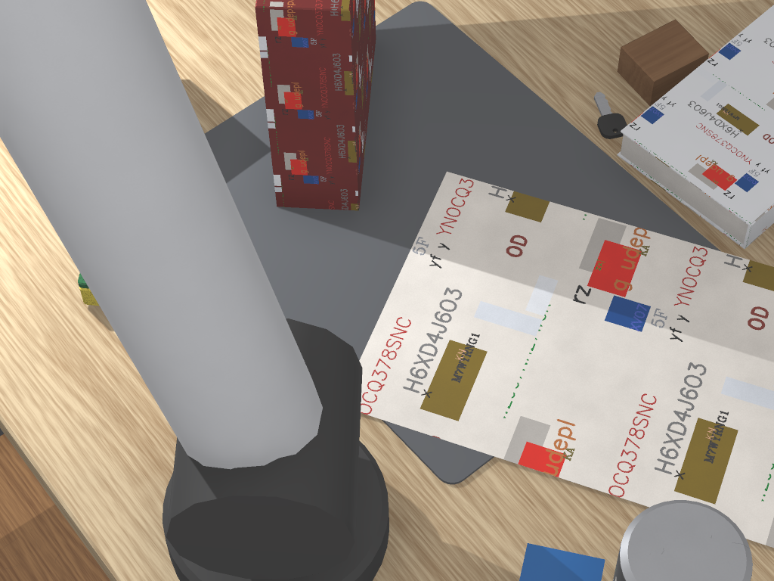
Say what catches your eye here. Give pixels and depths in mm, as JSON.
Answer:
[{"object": "box", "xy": [317, 97], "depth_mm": 1152}, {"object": "book", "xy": [716, 136], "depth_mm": 1254}]

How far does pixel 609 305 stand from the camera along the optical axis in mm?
1203

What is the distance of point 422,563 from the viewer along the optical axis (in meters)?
1.10

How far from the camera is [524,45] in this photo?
134.3 centimetres

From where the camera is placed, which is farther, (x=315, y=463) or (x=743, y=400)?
(x=743, y=400)

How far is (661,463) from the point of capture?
1133 millimetres

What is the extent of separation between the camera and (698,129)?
1258 millimetres

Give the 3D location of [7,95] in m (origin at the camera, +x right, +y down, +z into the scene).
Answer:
(-0.154, -0.079, 0.711)

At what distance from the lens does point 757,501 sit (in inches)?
43.95

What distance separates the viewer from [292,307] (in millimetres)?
1206

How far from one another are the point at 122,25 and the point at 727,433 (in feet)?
1.91

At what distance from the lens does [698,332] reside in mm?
1189

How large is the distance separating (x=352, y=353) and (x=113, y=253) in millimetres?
267

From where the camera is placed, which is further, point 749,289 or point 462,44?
point 462,44

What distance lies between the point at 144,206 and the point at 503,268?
1.591ft

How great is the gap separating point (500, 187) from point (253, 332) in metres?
0.42

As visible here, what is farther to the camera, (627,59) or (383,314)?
(627,59)

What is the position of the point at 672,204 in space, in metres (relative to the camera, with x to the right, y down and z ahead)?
(0.204, -0.061, 1.255)
